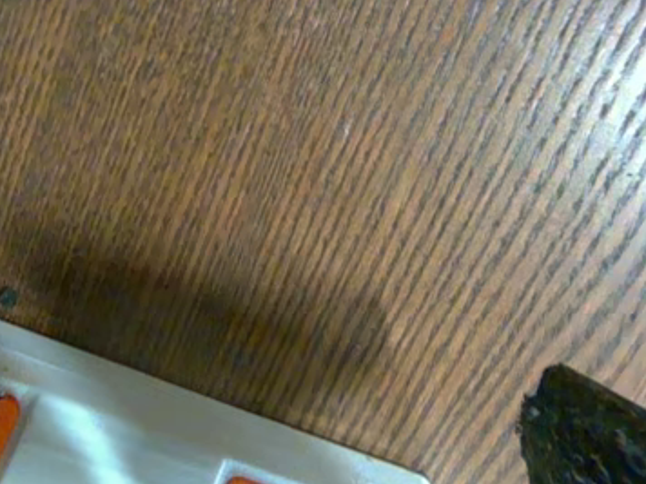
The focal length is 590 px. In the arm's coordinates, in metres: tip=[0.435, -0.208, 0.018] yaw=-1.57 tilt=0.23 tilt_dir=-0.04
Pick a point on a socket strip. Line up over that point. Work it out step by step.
Socket strip: at (117, 412)
Going straight down, the gripper lands at: (254, 319)
Offset right in the picture ~ -0.025 m
Offset up in the picture ~ -0.010 m
Picture right, in the arm's axes = (cos(yaw), sin(yaw)) = (cos(-1.57), sin(-1.57)) = (0.001, -1.000)
Picture up, in the arm's axes = (-sin(yaw), cos(yaw)) = (1.000, 0.001)
Move = offset right * picture right + offset up * picture up = -0.025 * (0.001, -1.000) + (-0.010) * (1.000, 0.001) = (-0.010, 0.025) m
Goal = tip + move = (0.435, -0.208) + (-0.010, 0.025) = (0.425, -0.183) m
Length of the move = sqrt((-0.010)**2 + 0.025**2) = 0.027 m
Lined up before the move (within 0.02 m)? 0.027 >= 0.02, so no
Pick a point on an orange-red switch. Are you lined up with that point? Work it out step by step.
Orange-red switch: at (0, 434)
Going straight down, the gripper lands at: (254, 319)
Offset right in the picture ~ -0.044 m
Offset up in the picture ~ -0.011 m
Picture right, in the arm's axes = (cos(yaw), sin(yaw)) = (cos(-1.57), sin(-1.57)) = (0.001, -1.000)
Picture up, in the arm's axes = (-sin(yaw), cos(yaw)) = (1.000, 0.001)
Move = offset right * picture right + offset up * picture up = -0.044 * (0.001, -1.000) + (-0.011) * (1.000, 0.001) = (-0.011, 0.044) m
Goal = tip + move = (0.435, -0.208) + (-0.011, 0.044) = (0.424, -0.164) m
Length of the move = sqrt((-0.011)**2 + 0.044**2) = 0.045 m
Lined up (within 0.02 m)? 0.045 >= 0.02, so no
